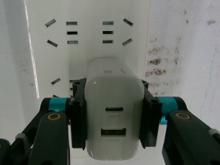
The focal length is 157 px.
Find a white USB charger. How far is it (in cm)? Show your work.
Location: (114, 115)
Edge pixels: (87, 109), (141, 109)
Apparent size = 141 − 87 = 54 px
True size ≈ 2.9 cm
Distance from the camera = focal length × true size / apparent size = 157 × 2.9 / 54 = 8.4 cm
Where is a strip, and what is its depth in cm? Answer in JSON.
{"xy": [87, 32], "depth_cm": 11.0}
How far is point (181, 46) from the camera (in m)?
0.148
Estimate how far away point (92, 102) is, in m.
0.080
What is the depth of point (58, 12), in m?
0.105
